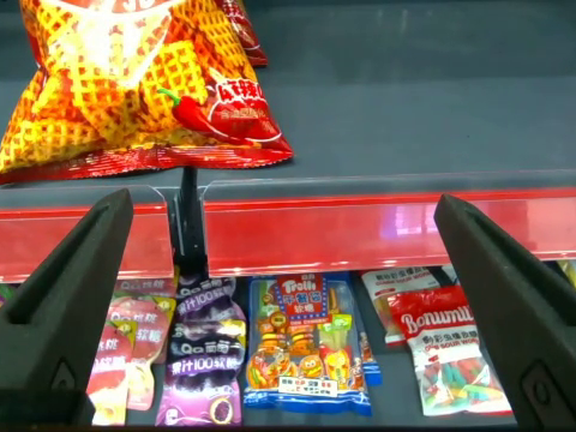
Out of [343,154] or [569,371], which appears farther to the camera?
[343,154]

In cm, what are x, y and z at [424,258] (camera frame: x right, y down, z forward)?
(7.5, 2.4, 22.5)

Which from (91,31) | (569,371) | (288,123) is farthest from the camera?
(288,123)

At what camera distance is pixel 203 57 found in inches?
7.72

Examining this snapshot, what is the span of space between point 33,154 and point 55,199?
26 millimetres

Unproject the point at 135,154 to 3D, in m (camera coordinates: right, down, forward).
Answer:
(-0.086, -0.035, 0.215)

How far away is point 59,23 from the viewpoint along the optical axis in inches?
7.21

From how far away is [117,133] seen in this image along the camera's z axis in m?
0.20

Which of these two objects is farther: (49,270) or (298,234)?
(298,234)

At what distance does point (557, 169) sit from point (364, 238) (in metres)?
0.11

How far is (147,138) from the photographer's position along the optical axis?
0.21m

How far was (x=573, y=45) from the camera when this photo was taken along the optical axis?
14.45 inches

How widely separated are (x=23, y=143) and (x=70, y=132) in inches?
0.98

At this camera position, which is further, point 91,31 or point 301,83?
point 301,83

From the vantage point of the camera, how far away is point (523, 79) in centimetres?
31.3

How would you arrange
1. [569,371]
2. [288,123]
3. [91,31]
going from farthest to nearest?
[288,123]
[91,31]
[569,371]

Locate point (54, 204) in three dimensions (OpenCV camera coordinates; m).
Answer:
(-0.128, -0.006, 0.204)

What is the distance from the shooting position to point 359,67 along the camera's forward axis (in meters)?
0.32

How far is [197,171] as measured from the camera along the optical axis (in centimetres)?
22.5

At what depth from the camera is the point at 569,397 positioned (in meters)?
0.07

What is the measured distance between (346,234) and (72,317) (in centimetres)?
15.8

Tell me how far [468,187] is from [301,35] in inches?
9.35

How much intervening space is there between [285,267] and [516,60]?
0.28 meters
